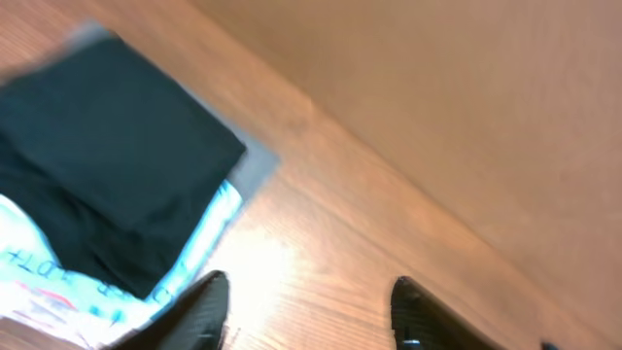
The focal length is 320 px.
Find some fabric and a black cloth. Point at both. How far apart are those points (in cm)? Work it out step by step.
Fabric: pixel (29, 262), depth: about 27.7 cm
Black cloth: pixel (120, 156), depth: about 29.7 cm
Gap in the image plane: about 11.7 cm
Depth gap = 29.7 - 27.7 = 2.0 cm
Distance = sqrt(gap in the image plane^2 + depth gap^2) = sqrt(11.7^2 + 2.0^2) = 11.9 cm
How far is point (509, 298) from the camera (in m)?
0.714
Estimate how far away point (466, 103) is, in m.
0.436
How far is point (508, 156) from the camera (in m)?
0.480
